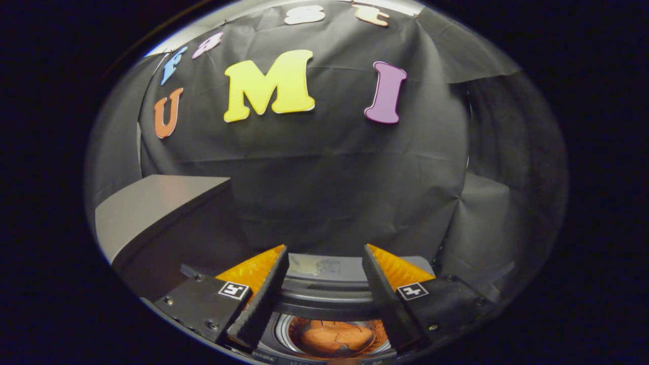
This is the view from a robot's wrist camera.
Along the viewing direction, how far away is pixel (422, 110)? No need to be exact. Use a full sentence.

The estimated depth of pixel (422, 110) from the camera is 18 in.

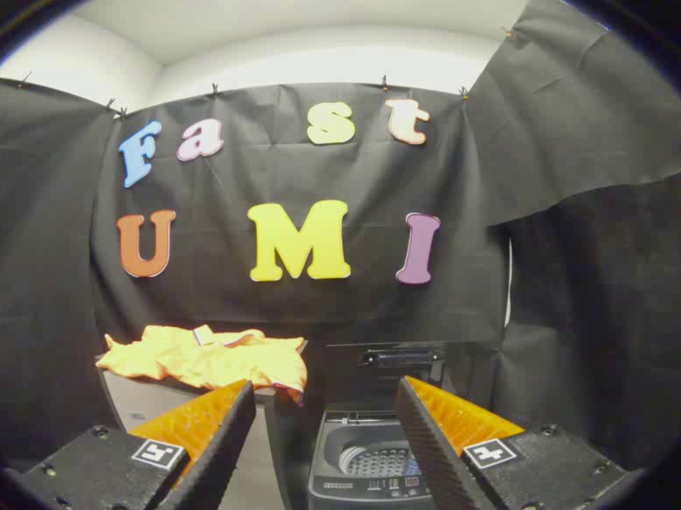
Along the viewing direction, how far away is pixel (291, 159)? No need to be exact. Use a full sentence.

The estimated depth of pixel (291, 159) from the camera is 39 in.

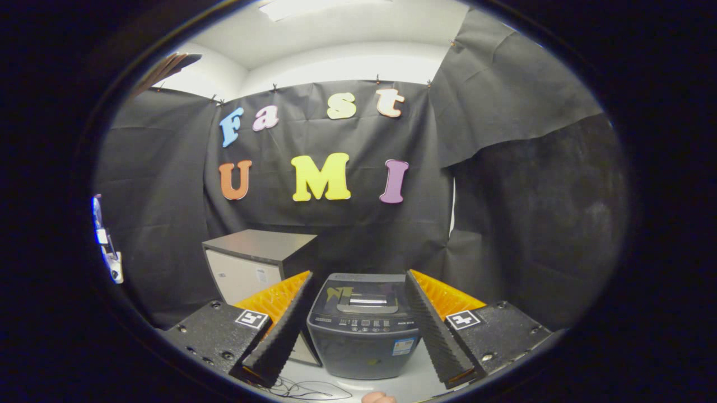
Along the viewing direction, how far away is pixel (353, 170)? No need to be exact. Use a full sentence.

The estimated depth of pixel (353, 170) from the camera is 40 in.

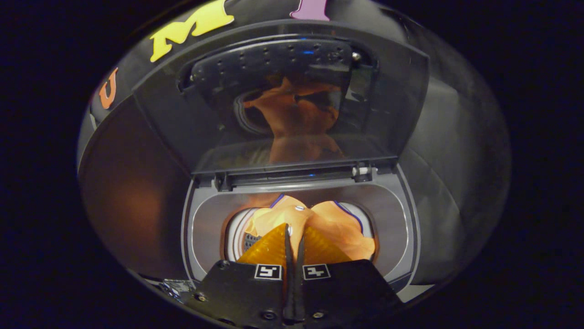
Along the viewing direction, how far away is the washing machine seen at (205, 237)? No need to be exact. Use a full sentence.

The estimated depth of the washing machine seen at (205, 237) from the camera is 6 in.

